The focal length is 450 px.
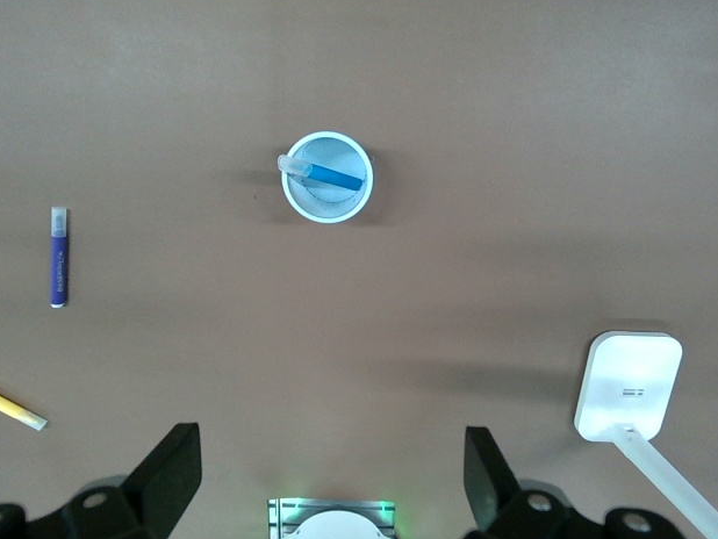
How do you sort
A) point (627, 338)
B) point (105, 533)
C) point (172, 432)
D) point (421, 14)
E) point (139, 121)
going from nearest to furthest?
point (105, 533) < point (172, 432) < point (421, 14) < point (139, 121) < point (627, 338)

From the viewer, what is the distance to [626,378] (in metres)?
0.593

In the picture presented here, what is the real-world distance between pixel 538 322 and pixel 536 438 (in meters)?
0.186

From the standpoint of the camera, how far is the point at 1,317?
602mm

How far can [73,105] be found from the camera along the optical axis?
20.48 inches

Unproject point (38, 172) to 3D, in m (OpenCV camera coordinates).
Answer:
(-0.385, -0.117, 0.544)

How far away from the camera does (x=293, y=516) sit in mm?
696

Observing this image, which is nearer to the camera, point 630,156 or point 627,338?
point 630,156

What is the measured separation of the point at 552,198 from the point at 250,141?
369 mm

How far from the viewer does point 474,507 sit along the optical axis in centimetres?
13.2

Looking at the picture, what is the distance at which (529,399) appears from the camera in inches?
24.69

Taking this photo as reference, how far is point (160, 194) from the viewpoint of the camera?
1.803ft

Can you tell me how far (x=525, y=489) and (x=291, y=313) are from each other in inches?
19.66

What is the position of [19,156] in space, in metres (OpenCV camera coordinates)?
(-0.405, -0.135, 0.539)

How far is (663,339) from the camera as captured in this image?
1.899 feet

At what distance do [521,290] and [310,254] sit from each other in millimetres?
275

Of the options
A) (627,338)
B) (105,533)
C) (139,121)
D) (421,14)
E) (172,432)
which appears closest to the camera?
(105,533)

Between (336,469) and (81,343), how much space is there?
0.401m

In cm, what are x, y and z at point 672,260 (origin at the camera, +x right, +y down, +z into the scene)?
(40.1, -1.1, 56.5)

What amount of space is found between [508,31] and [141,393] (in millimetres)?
658

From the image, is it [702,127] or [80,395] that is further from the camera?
[80,395]

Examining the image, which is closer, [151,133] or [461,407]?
[151,133]

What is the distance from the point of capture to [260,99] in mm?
515
